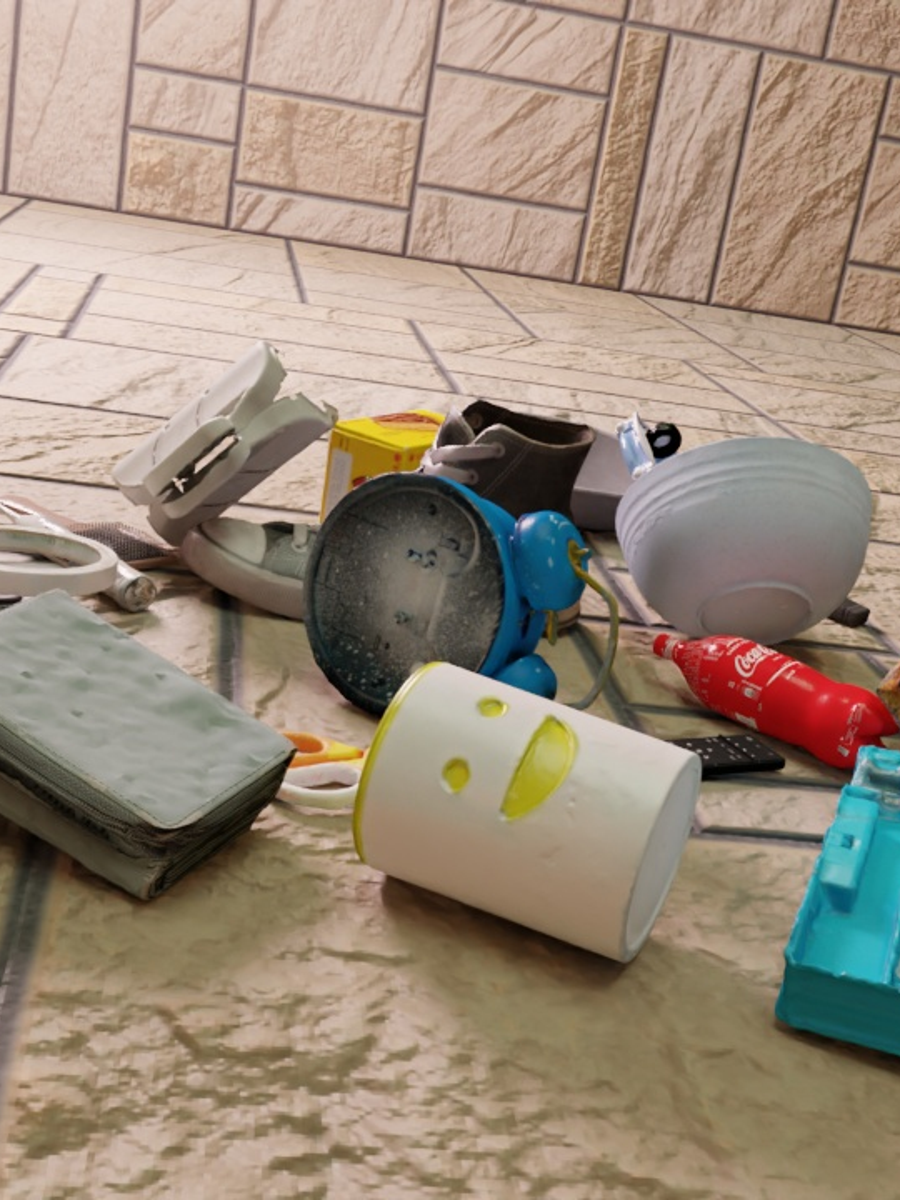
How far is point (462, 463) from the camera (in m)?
0.82
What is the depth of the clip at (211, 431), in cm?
88.2
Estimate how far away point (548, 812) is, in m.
0.52
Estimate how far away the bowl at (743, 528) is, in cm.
89.1
